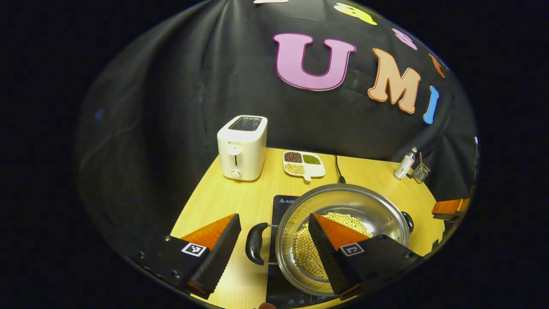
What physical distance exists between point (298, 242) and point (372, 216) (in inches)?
6.92

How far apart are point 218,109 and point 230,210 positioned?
0.44m

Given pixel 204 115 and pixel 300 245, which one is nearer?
pixel 300 245

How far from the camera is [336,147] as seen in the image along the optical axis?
0.57 meters

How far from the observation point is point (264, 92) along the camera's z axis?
1.532ft

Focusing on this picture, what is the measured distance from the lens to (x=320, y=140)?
0.56m

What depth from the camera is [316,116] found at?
50.2 centimetres

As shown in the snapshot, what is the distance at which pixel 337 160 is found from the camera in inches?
22.13

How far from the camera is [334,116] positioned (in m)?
0.49

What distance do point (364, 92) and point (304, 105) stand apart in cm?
26.6

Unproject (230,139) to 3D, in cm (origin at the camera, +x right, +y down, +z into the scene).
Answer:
(-10.8, -4.7, 32.2)

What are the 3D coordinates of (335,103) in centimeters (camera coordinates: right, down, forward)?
(23.3, -23.5, 45.7)

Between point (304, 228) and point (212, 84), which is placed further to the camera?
point (212, 84)

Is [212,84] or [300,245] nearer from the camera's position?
[300,245]

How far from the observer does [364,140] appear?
0.53 m

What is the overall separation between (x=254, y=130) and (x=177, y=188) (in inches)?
17.27

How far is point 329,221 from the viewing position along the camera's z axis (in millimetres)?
120
